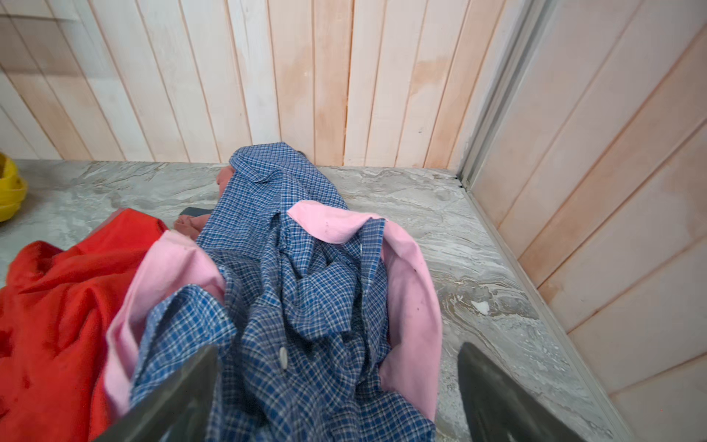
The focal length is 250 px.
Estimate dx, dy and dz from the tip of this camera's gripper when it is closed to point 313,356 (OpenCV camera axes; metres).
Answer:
(-0.016, 0.047, 0.088)

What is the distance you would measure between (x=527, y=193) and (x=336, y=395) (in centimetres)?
43.6

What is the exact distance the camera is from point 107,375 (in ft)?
0.530

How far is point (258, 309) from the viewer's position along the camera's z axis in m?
0.183

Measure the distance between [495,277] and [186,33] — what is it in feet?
2.004

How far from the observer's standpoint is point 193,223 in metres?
0.384

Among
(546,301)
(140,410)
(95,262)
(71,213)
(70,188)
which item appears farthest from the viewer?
(70,188)

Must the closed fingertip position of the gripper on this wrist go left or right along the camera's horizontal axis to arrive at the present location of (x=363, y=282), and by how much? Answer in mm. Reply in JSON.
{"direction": "right", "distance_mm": 26}

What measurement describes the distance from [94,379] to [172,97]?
47.3 cm

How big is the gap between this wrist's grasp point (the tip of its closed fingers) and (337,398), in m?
0.100

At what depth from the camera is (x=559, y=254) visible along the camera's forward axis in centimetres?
36.1

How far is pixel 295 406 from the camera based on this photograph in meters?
0.134

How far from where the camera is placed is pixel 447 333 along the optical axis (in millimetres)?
288

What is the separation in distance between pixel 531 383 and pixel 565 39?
43.1 centimetres

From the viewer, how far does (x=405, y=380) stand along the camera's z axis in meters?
0.215

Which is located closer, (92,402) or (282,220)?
(92,402)

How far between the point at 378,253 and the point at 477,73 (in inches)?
17.01

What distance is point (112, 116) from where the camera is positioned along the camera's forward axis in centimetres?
49.7

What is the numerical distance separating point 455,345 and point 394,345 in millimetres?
90

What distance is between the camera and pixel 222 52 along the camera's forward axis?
437 mm

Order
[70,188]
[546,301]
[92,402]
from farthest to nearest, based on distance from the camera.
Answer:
1. [70,188]
2. [546,301]
3. [92,402]

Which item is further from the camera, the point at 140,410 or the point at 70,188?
the point at 70,188

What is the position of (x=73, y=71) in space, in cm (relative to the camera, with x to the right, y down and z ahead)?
(-47.8, -24.9, 44.9)

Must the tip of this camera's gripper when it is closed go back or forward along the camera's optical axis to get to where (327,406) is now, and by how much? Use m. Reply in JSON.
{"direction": "forward", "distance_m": 0.072}

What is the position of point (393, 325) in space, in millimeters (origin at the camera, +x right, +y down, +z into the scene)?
(58, 105, 254)

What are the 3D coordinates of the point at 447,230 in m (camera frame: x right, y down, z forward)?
(0.185, 0.021, 0.412)

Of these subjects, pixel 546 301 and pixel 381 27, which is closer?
pixel 546 301
